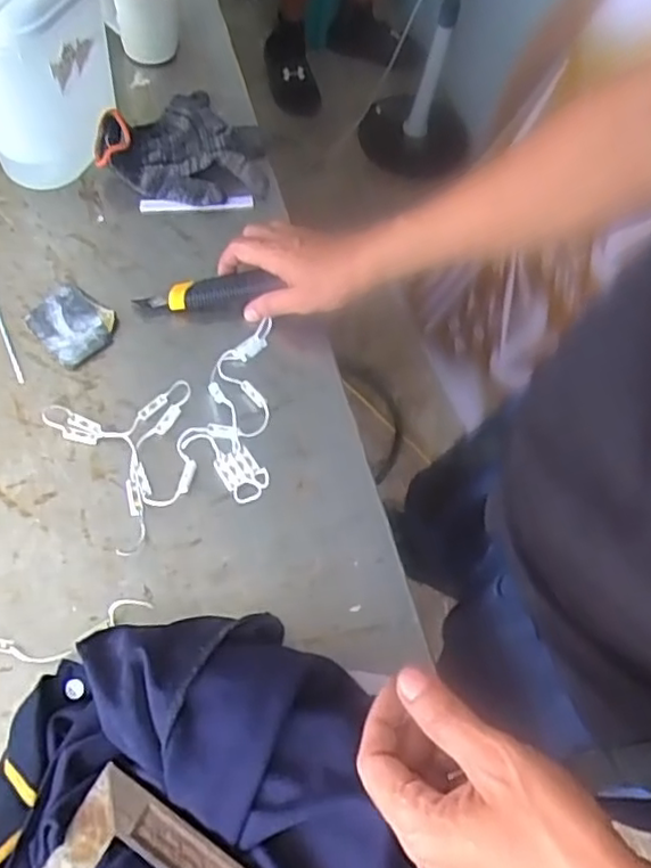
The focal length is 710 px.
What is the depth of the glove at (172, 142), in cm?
70.3
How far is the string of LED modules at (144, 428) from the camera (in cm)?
56.6
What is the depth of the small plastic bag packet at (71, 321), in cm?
61.8
